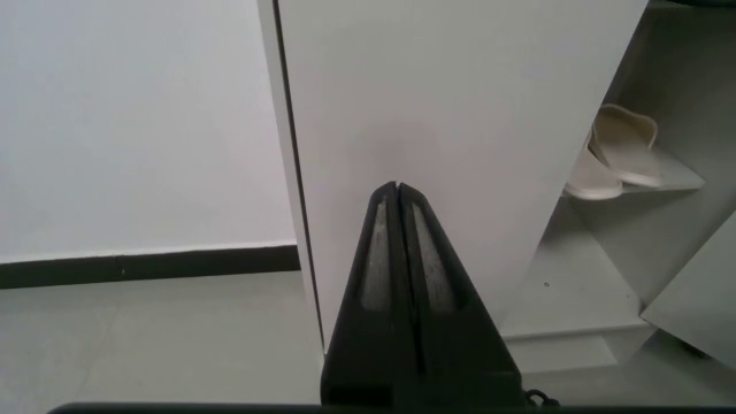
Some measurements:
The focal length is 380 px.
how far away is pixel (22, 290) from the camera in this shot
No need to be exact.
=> Looks like 85 centimeters.
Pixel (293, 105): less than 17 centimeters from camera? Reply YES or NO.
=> NO
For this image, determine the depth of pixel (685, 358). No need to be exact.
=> It's about 76 centimeters away.
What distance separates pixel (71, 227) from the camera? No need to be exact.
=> Depth: 76 centimeters.
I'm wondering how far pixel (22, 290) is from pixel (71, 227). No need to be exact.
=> It comes to 25 centimeters.
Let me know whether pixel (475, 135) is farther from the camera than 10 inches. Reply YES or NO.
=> YES
